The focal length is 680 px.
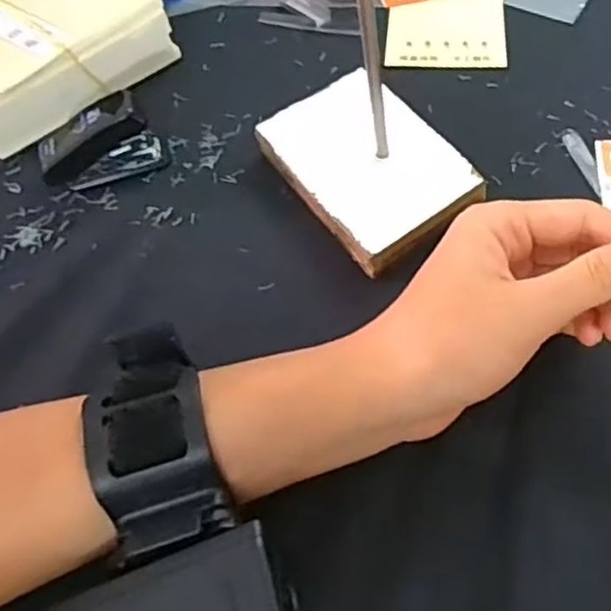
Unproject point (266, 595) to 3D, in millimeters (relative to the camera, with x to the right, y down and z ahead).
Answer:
(-8, 82, 213)

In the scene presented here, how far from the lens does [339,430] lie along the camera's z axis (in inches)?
9.30

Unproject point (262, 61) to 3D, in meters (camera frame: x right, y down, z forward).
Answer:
(-0.022, -0.144, 0.397)

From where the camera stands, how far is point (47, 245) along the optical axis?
35.1 centimetres

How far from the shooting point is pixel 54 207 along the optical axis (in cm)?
36.1

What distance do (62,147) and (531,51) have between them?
0.253 m

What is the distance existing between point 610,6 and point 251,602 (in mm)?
367

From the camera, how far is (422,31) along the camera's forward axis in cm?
38.5

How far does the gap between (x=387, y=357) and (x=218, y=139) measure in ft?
0.622

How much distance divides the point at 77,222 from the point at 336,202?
12.9cm

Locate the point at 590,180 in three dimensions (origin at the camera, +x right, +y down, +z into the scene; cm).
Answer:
(14.2, -6.3, 31.4)

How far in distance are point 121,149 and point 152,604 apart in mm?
213

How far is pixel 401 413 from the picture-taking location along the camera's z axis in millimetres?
233

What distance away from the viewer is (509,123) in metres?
0.342

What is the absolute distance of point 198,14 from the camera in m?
0.423

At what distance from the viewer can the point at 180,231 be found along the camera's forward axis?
1.127 ft

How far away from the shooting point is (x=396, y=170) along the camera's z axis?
31.6 cm

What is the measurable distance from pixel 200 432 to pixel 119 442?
0.023 meters
